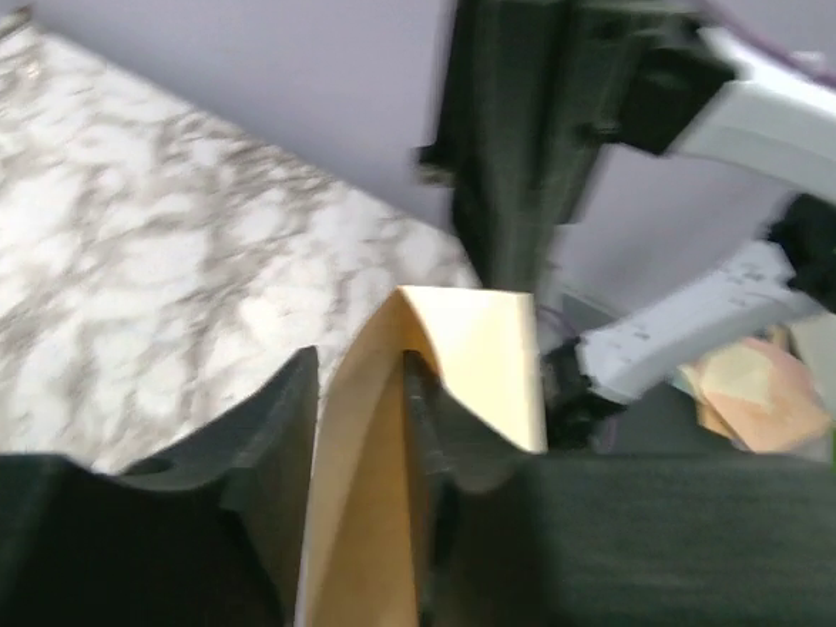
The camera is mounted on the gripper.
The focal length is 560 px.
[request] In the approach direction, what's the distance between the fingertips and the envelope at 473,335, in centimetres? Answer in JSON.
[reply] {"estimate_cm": 1.9}
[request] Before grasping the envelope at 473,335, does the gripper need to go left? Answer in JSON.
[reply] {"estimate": false}
